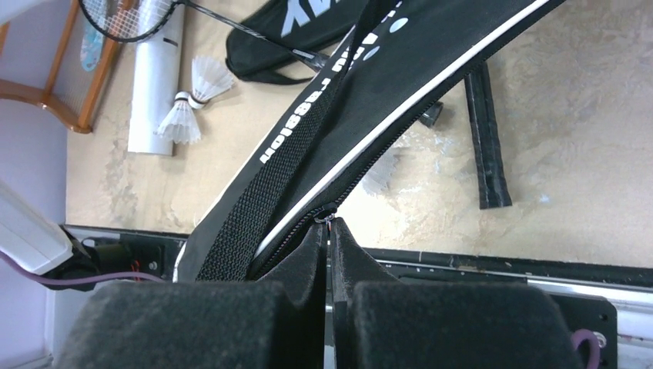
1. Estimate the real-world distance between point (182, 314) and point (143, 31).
62.5 cm.
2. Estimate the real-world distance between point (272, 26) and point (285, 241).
42.7 cm.
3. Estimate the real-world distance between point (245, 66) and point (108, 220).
43.5 cm.
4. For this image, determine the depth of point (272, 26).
47.4 cm.
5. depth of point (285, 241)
13.8 cm.
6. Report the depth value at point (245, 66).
48.4 cm.
